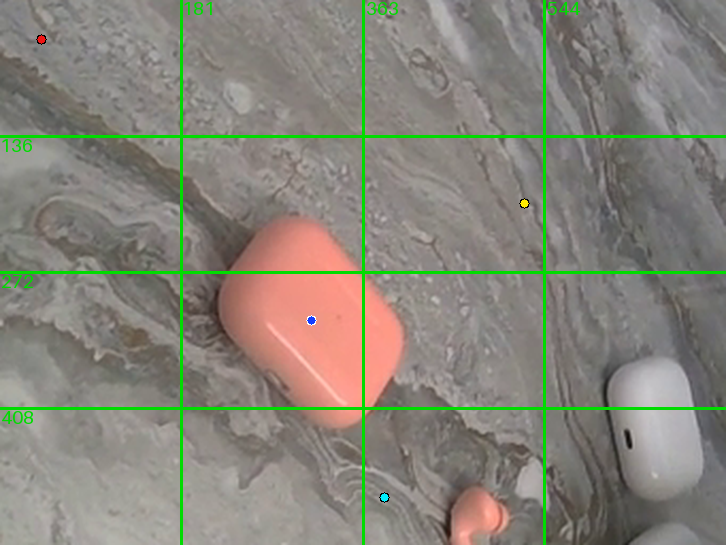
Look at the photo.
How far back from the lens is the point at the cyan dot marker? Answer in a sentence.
The camera is 0.265 meters from the point at the cyan dot marker.

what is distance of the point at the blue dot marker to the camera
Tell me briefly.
Close to 0.234 meters.

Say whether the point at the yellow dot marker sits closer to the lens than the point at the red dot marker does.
No.

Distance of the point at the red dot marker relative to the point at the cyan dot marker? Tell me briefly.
Close to 0.168 meters.

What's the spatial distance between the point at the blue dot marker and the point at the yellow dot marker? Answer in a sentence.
The distance is about 0.147 meters.

